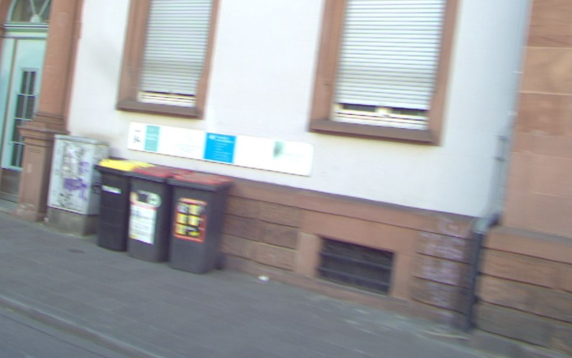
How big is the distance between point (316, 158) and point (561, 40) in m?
2.75

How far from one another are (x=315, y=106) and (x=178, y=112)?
6.20 feet

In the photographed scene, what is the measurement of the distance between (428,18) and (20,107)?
7.78 m

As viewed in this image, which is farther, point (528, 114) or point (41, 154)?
point (41, 154)

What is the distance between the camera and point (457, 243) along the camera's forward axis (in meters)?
6.09

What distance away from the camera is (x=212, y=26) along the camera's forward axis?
7.68 metres

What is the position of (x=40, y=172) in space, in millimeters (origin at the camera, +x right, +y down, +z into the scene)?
(-3540, -83, 8653)

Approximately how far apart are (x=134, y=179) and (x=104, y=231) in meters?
0.85

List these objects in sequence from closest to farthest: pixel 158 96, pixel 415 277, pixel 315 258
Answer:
pixel 415 277, pixel 315 258, pixel 158 96

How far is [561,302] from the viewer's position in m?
5.19

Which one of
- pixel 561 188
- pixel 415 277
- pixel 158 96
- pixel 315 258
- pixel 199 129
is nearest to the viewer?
pixel 561 188

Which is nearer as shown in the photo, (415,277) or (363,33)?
(415,277)

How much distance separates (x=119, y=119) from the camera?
8.39 meters

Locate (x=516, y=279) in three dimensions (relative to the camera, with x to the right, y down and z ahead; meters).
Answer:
(1.96, 0.82, 5.38)

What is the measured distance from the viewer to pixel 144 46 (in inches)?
334

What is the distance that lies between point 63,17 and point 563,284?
7164mm

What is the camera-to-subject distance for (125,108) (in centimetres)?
822

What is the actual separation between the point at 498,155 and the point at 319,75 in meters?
2.13

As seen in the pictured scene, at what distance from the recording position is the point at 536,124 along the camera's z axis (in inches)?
213

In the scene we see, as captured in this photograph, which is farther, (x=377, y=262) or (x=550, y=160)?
(x=377, y=262)

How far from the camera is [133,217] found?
720 cm

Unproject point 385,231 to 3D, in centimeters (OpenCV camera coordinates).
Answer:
(102, 52, 647)

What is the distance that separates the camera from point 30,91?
437 inches
